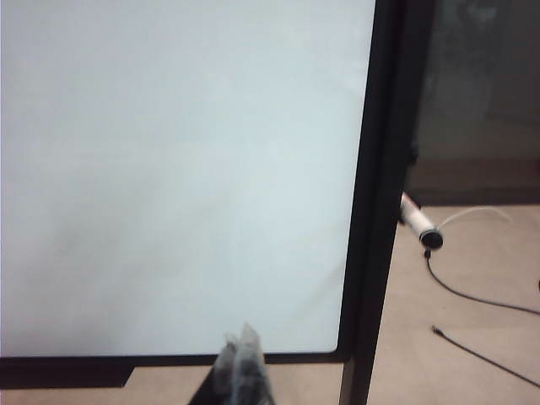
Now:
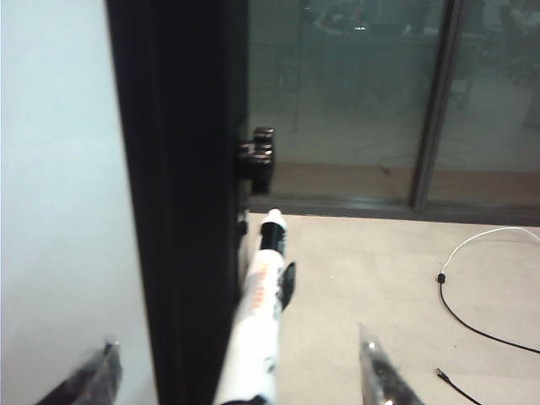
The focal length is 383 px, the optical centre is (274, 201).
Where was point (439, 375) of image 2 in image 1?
[434, 330]
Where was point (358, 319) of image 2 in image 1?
hidden
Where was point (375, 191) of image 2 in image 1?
hidden
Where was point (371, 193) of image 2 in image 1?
hidden
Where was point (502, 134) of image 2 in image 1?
[469, 127]
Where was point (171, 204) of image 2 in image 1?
[382, 173]
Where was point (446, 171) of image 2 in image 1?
[424, 162]
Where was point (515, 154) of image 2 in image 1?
[481, 144]
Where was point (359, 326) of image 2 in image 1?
hidden
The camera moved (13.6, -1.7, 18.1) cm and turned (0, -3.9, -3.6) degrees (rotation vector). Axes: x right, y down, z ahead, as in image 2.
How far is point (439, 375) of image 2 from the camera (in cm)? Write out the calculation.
In image 1: (434, 330)
Lens distortion: small
Corrected for the turn = (434, 330) rotated by (0, 3.9, 3.6) degrees = (457, 345)
Parallax in y = 345 − 375 = -30 px
Pixels from centre = 345 − 201 = 144 px
Depth = (focal length × move down − pixels from centre × move ahead) ÷ parallax = (383 × (-1.7) − 144 × 18.1) ÷ (-30) = (-651.1 − 2606.4) ÷ (-30) = -3257.5 ÷ (-30) = 108.6 cm
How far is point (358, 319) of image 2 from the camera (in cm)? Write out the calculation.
In image 1: hidden, so can't triangulate
Depth by eye ≈ 127.8 cm
